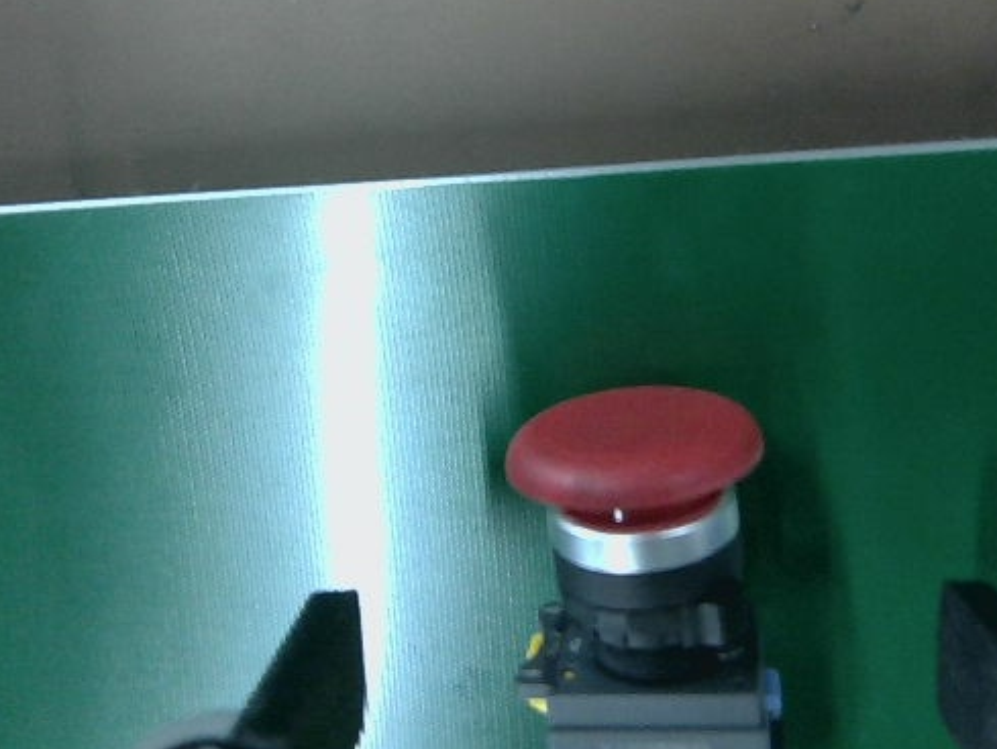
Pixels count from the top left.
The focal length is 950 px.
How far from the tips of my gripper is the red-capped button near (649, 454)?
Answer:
Roughly 33 mm.
